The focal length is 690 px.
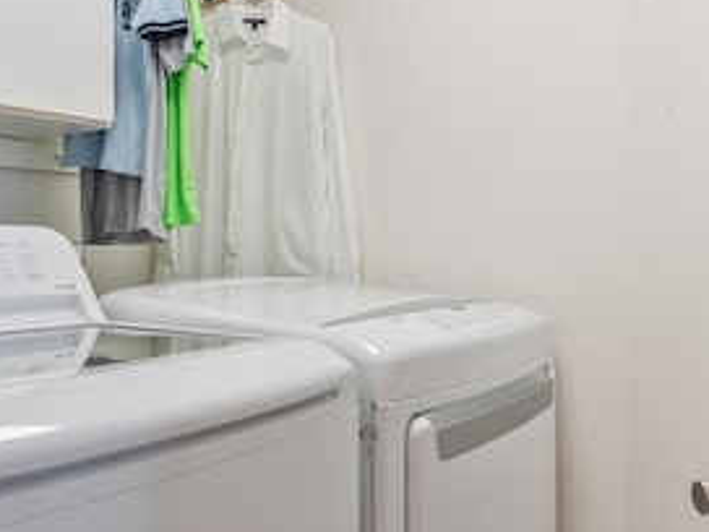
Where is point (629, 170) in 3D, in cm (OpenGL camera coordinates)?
(62, 22, -163)

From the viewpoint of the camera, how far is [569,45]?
1.72m

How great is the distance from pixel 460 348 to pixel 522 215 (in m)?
0.76

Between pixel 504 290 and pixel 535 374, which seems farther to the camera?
pixel 504 290

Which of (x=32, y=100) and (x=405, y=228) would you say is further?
(x=405, y=228)

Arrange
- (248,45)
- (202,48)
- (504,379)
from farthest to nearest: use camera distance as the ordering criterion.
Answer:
(248,45) > (202,48) > (504,379)

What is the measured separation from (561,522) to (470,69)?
1.18 meters

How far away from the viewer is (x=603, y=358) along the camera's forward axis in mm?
1668

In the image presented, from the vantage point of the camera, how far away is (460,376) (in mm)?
1109

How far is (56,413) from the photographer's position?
0.57 metres

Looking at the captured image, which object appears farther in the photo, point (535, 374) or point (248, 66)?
point (248, 66)

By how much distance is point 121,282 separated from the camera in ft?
6.26

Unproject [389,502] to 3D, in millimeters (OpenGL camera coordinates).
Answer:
(46, -327, -965)

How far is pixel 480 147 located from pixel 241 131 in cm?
66

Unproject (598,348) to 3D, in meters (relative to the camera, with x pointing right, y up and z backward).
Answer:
(0.57, -0.19, -1.67)

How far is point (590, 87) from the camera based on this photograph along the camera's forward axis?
5.54ft

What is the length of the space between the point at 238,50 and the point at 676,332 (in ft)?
4.30

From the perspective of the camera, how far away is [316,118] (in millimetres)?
1939

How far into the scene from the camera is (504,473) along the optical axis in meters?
1.24

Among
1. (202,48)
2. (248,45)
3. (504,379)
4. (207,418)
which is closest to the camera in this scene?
(207,418)

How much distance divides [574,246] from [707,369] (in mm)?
451

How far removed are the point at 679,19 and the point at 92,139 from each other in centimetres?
127

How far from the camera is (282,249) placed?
75.5 inches
